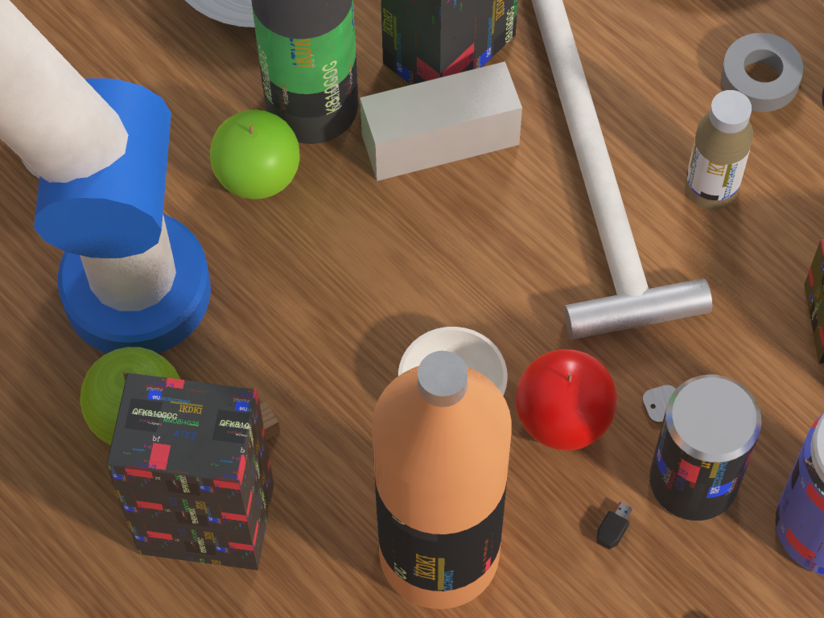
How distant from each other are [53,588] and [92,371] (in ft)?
0.525

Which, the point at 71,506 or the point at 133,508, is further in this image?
the point at 71,506

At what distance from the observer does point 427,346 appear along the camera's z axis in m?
1.554

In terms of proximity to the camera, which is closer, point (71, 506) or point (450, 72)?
point (71, 506)

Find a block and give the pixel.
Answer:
(441, 121)

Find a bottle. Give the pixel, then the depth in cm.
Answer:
(440, 480), 126.8 cm

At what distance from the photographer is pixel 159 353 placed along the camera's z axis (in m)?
1.573

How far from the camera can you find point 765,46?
167.3cm

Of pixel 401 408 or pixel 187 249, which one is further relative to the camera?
pixel 187 249

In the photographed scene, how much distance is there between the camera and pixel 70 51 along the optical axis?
5.568 ft

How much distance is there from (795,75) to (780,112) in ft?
0.104

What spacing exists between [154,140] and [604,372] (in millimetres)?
368

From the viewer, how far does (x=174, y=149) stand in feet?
5.428

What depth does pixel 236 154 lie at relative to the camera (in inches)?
62.29

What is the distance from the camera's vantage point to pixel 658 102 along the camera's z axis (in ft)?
5.485

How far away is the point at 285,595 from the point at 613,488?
0.836 feet

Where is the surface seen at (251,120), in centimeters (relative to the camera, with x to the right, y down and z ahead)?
(-12.4, -14.6, 159.2)

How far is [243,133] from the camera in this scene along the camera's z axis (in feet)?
5.201

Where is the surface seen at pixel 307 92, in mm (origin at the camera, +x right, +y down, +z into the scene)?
(-81, -168, 1587)
